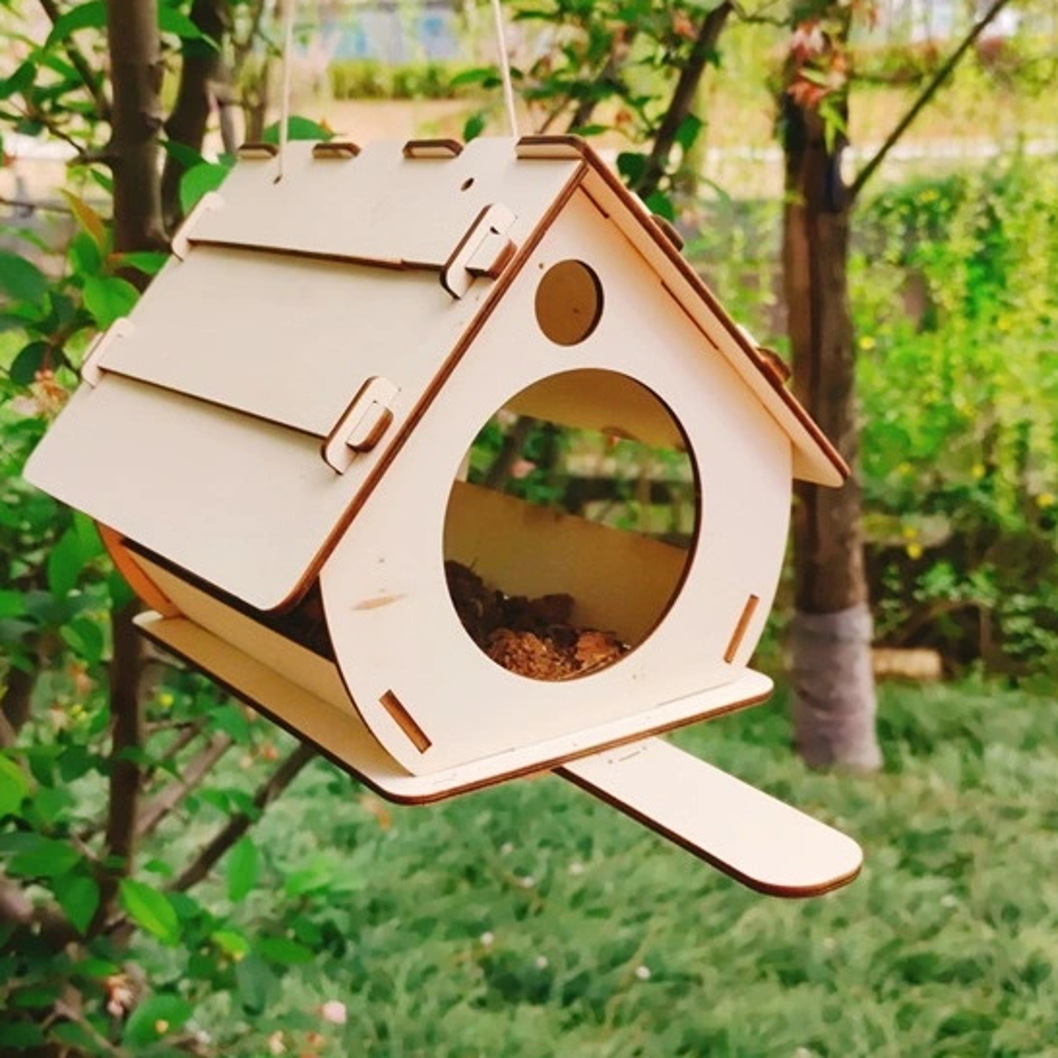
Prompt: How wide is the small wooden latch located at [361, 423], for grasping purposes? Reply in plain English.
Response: The width across the small wooden latch located at [361, 423] works out to 11 mm.

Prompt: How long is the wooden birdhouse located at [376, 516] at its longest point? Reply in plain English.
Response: The real-world length of the wooden birdhouse located at [376, 516] comes to approximately 248 mm.

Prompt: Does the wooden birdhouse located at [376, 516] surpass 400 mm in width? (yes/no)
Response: no

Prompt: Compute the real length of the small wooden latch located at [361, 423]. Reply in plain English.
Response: The true length of the small wooden latch located at [361, 423], not its pixel size, is 26 mm.

